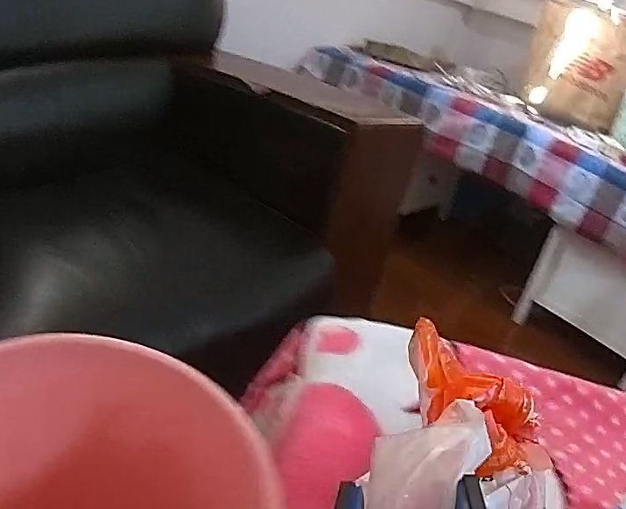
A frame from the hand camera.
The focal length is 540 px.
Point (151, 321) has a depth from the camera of 61.9 centimeters.
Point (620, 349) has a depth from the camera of 123.4 centimeters.
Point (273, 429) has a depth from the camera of 37.4 centimeters.
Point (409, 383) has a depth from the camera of 34.3 centimeters.
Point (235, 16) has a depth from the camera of 138.3 centimeters.
